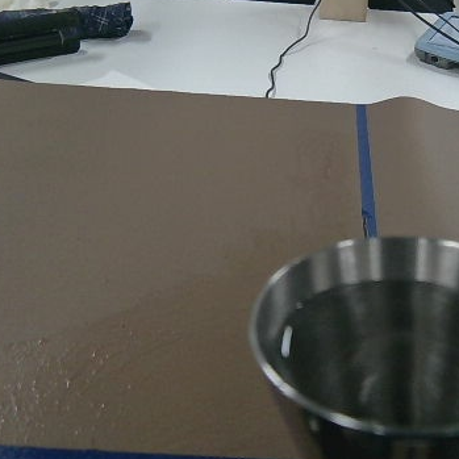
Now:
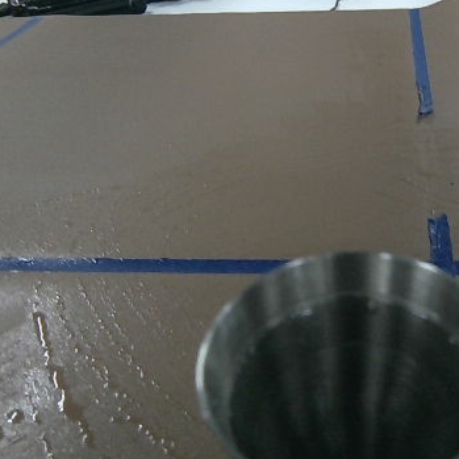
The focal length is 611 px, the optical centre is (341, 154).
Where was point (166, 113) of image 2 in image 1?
[100, 233]
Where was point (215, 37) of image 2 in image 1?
[155, 125]
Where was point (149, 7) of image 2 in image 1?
[82, 44]
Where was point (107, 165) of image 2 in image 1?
[33, 306]
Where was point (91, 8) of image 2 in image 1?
[19, 45]
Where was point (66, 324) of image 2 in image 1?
out of view
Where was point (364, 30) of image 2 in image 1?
[311, 130]
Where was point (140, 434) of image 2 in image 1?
out of view
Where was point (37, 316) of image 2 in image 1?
out of view
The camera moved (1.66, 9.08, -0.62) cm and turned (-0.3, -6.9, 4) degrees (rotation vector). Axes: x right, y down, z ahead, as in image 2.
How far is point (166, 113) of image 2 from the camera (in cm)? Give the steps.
Same point in image 1: (100, 233)
Lens distortion: small
Corrected for the turn = (100, 233) rotated by (0.3, 6.9, -4) degrees = (187, 240)
Parallax in y = 240 − 113 = 127 px
Pixels from centre = 240 − 154 = 86 px
Depth = (focal length × move down − pixels from centre × move ahead) ÷ parallax = (611 × 9.08 − 86 × (-0.62)) ÷ 127 = (5547.88 − (-53.32)) ÷ 127 = 5601.2 ÷ 127 = 44.1 cm
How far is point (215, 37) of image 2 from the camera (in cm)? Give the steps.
Same point in image 1: (155, 125)
Lens distortion: small
Corrected for the turn = (155, 125) rotated by (0.3, 6.9, -4) degrees = (231, 133)
Parallax in y = 133 − 37 = 96 px
Pixels from centre = 133 − 154 = -21 px
Depth = (focal length × move down − pixels from centre × move ahead) ÷ parallax = (611 × 9.08 − (-21) × (-0.62)) ÷ 96 = (5547.88 − 13.02) ÷ 96 = 5534.86 ÷ 96 = 57.7 cm
